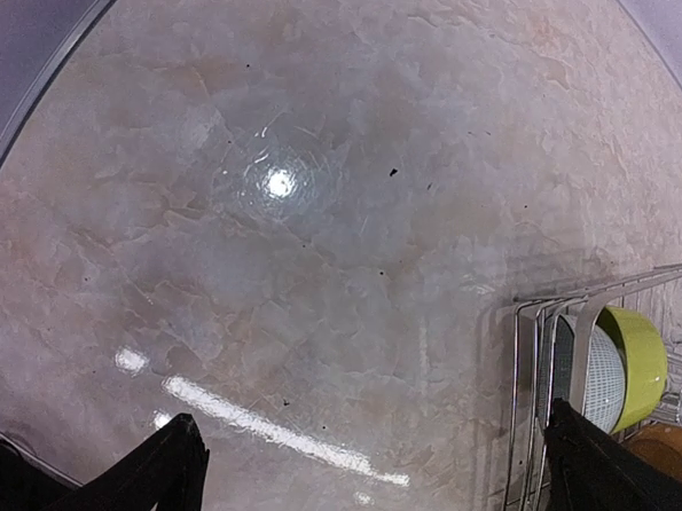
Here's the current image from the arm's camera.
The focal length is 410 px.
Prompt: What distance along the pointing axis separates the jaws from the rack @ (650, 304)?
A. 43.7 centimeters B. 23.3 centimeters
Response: B

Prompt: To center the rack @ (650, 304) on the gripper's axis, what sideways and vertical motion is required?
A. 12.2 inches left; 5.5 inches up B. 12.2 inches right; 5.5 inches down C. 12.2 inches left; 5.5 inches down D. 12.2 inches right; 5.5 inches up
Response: B

